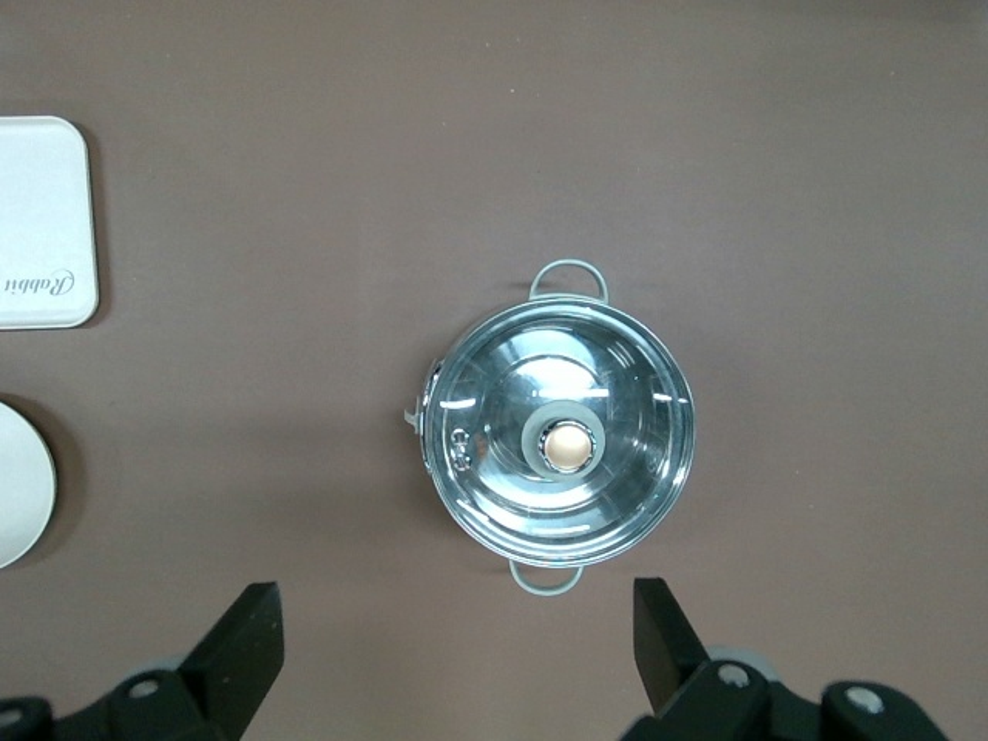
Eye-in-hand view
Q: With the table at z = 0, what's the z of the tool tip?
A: 19.5 in
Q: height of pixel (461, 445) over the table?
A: 3.4 in
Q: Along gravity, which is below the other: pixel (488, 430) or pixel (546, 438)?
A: Pixel (488, 430)
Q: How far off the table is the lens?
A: 25.7 in
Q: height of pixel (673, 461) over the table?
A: 4.0 in
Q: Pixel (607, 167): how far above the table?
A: 0.0 in
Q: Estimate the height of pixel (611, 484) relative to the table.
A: 3.5 in
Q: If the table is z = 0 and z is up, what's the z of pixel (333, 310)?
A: 0.0 in
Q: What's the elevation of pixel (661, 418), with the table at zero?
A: 3.3 in
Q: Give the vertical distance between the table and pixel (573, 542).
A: 4.4 in
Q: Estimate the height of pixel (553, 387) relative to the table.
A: 1.6 in
